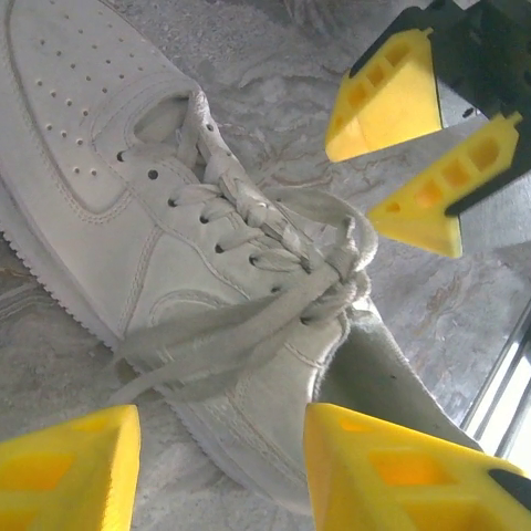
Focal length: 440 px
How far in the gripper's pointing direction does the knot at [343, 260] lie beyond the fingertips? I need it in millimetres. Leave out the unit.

62

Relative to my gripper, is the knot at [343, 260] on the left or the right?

right

